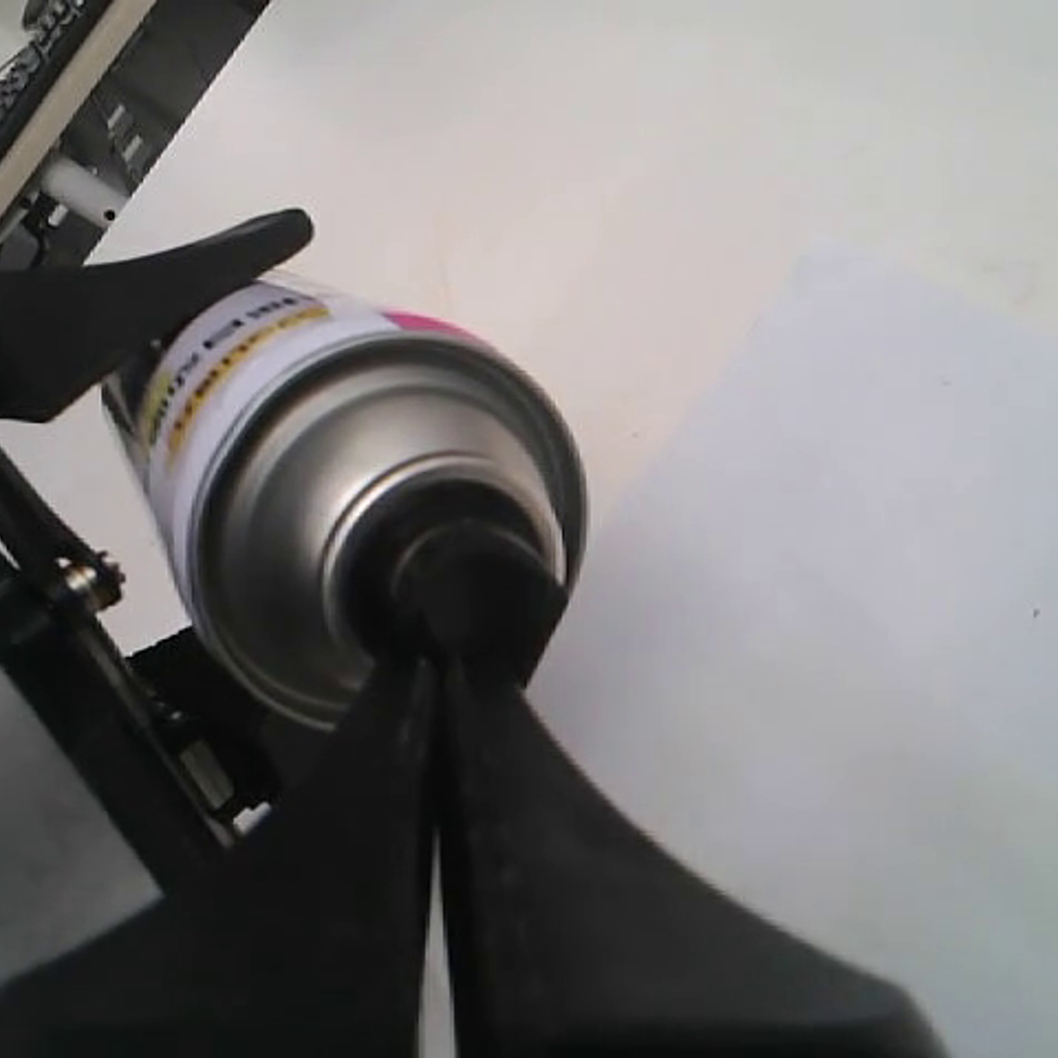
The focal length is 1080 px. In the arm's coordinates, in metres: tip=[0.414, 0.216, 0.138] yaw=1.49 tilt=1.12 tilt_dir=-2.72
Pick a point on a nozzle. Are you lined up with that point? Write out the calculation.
Nozzle: at (470, 578)
Spot straight below the gripper: (988, 965)
Error right in the image ≈ 0.006 m, after correcting for the viewing angle (in raw pixels, the point is left of the landing spot)
Error up in the image ≈ 0.025 m
Image right, in the arm's axes = (cos(yaw), sin(yaw)) = (cos(1.49), sin(1.49)) = (0.081, 0.997)
Image up, in the arm's axes = (-sin(yaw), cos(yaw)) = (-0.997, 0.081)
Move = error right × image right + error up × image up = 0.006 × (0.081, 0.997) + 0.025 × (-0.997, 0.081) = (-0.024, 0.008) m
Goal = tip + move = (0.414, 0.216) + (-0.024, 0.008) = (0.390, 0.224) m
Distance to move = √((-0.024)² + 0.008²) = 0.025 m
Lined up (within 0.02 m)? 0.025 ≥ 0.02, so no
